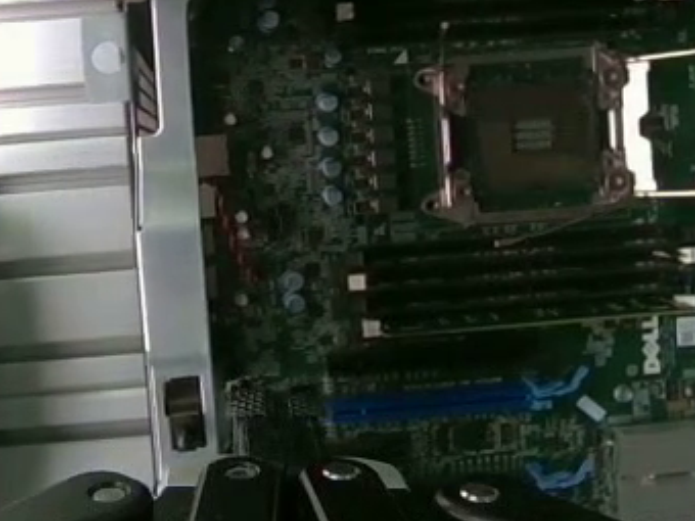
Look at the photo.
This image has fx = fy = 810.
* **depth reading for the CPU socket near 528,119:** 35.7 cm.
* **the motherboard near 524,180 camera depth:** 35.7 cm.
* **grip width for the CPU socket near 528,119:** 8.2 cm.
